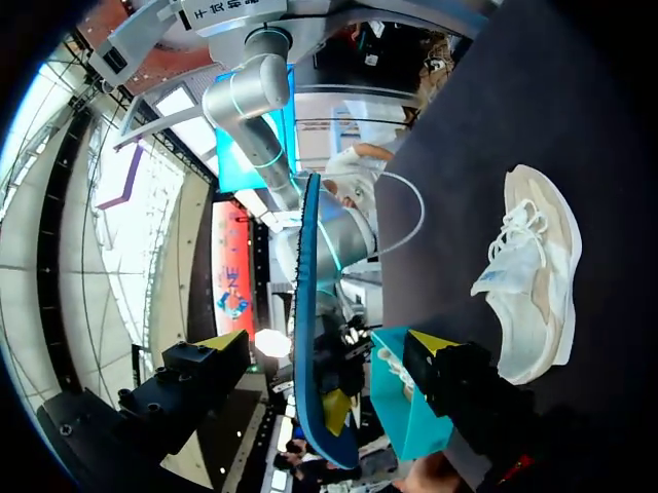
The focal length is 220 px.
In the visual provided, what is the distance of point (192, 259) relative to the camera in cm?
514.2

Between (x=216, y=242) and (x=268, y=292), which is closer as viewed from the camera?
(x=216, y=242)

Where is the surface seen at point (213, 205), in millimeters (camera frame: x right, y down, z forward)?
(-3580, -1434, 6095)

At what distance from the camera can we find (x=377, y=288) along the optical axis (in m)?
2.725

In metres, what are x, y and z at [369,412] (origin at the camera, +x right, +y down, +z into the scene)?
(0.530, 2.005, 2.130)

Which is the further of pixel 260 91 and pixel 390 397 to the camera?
pixel 390 397

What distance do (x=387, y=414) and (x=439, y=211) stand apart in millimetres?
672

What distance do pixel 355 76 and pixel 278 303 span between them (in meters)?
6.256

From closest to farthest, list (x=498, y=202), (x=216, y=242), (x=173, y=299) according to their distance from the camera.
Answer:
1. (x=498, y=202)
2. (x=173, y=299)
3. (x=216, y=242)

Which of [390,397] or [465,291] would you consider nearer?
[465,291]

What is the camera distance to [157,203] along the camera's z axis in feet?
12.884

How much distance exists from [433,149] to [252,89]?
0.456 meters

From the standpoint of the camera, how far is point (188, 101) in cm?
189.4

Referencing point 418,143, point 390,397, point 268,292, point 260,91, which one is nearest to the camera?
point 260,91

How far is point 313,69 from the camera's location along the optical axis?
4.502 feet

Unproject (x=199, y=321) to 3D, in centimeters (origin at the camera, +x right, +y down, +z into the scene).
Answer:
(-347.6, 193.4, 500.6)

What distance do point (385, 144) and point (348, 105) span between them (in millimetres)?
675

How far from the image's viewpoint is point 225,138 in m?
1.415

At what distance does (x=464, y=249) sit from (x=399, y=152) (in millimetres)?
463

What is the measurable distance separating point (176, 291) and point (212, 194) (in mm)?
3172

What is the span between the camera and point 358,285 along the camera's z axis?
10.181ft

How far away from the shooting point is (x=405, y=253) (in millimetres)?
734

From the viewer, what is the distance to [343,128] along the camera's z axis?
8.191 feet
